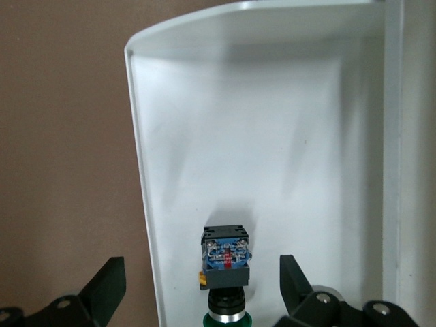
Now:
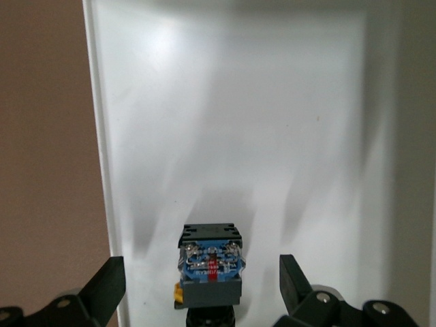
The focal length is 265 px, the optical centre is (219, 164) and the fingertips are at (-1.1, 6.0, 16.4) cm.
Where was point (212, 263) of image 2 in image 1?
[227, 255]
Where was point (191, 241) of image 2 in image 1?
[211, 239]
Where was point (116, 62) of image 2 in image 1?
[150, 106]
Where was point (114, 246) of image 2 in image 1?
[152, 245]
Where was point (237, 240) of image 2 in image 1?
[245, 237]
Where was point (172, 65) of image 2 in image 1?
[193, 107]
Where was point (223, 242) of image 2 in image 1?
[235, 240]
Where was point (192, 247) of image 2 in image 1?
[212, 244]
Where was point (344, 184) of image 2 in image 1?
[328, 192]
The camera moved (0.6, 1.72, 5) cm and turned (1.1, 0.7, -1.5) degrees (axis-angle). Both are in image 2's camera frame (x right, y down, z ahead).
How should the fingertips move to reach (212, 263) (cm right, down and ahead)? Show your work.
In image 1: (227, 255)
Lens distortion: small
Without the rotation = (227, 255) rotated by (-1.1, -0.7, 1.5) degrees = (221, 261)
Disparity in x = 221 - 212 = 9 px, too small to triangulate
Estimated depth ~ 14.5 cm
Right of the camera = (x - centre x) * depth / focal length = (212 - 219) * 14.5 / 265 = -0.4 cm
Down from the camera = (y - centre y) * depth / focal length = (263 - 164) * 14.5 / 265 = 5.4 cm
From the fingertips = (right, down, depth) - fingertips = (-0.4, 5.4, 14.5) - (-1.1, 6.0, 16.4) = (0.7, -0.6, -1.9) cm
Between the fingers? yes
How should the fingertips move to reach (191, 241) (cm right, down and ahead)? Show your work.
In image 1: (211, 239)
Lens distortion: small
Without the rotation = (211, 239) rotated by (-1.1, -0.7, 1.5) degrees = (206, 244)
Disparity in x = 206 - 191 = 15 px
Pixels from centre = 206 - 219 = -13 px
Depth = (focal length * move right - pixels from centre * move ahead) / disparity = (265 * 0.6 - (-13) * 5) / 15 = (159 - (-65)) / 15 = 224 / 15 = 14.9 cm
Right of the camera = (x - centre x) * depth / focal length = (191 - 219) * 14.9 / 265 = -1.6 cm
Down from the camera = (y - centre y) * depth / focal length = (241 - 164) * 14.9 / 265 = 4.3 cm
From the fingertips = (right, down, depth) - fingertips = (-1.6, 4.3, 14.9) - (-1.1, 6.0, 16.4) = (-0.5, -1.7, -1.5) cm
Between the fingers? maybe
